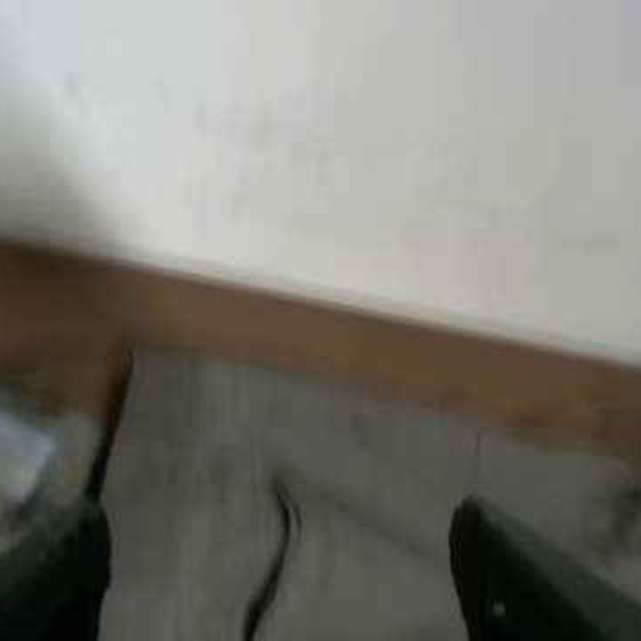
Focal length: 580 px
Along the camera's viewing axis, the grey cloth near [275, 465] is thirty-nine centimetres out.
